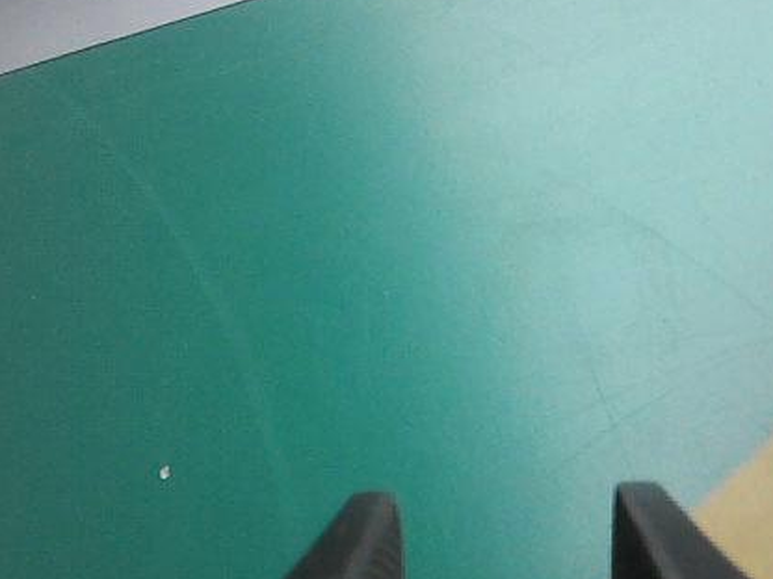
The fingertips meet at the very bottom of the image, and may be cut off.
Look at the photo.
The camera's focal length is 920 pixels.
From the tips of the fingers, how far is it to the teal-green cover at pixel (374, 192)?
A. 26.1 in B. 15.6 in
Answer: B
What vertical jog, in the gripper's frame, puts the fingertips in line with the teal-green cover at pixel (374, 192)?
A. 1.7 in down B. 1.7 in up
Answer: A
